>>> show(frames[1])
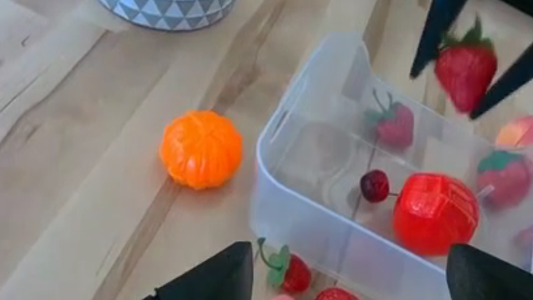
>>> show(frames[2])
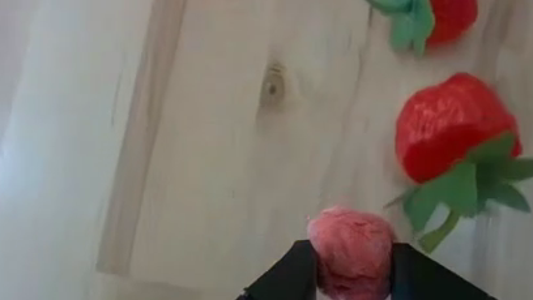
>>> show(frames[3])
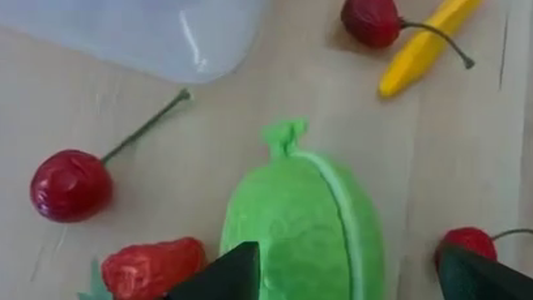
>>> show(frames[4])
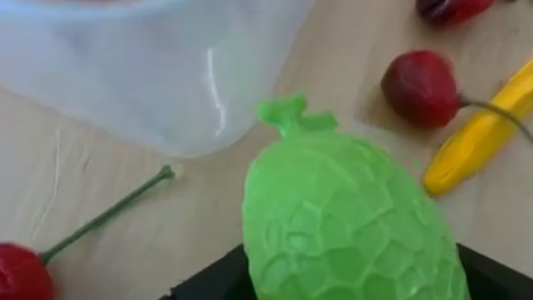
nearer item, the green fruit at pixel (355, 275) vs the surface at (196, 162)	The green fruit at pixel (355, 275)
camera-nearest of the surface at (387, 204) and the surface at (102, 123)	The surface at (387, 204)
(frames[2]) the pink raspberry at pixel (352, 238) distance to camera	10 cm
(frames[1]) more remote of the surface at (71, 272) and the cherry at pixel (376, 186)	The cherry at pixel (376, 186)
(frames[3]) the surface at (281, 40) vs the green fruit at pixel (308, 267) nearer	The green fruit at pixel (308, 267)
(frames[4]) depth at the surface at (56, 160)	13 cm
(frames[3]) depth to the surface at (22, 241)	15 cm
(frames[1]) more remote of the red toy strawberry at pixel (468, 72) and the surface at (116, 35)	The surface at (116, 35)
